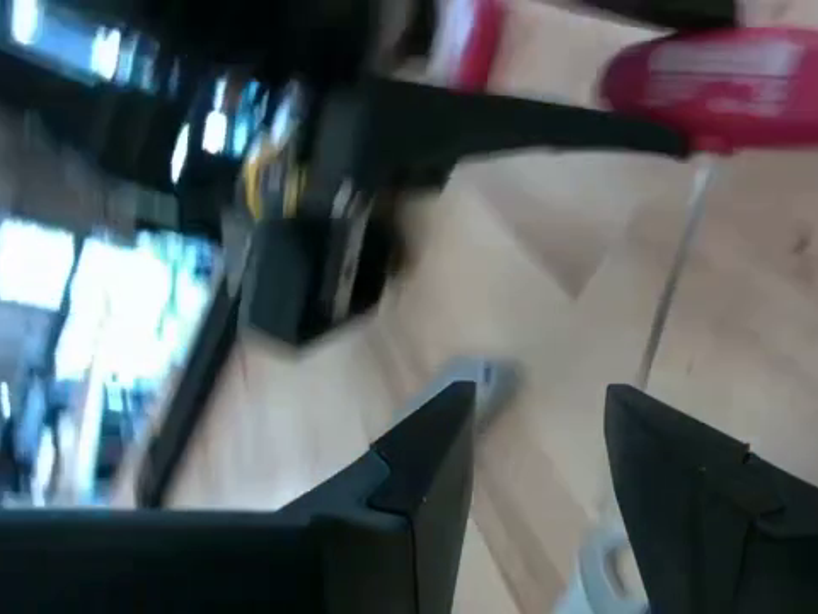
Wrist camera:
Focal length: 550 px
If the goal is to get the red handle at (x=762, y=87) nearer the photo's vertical midline, should I tap its left or right side? -> right
Which side of centre would the red handle appear on in a copy of this photo wrongly mirrored left-to-right twice, right or left? -> right
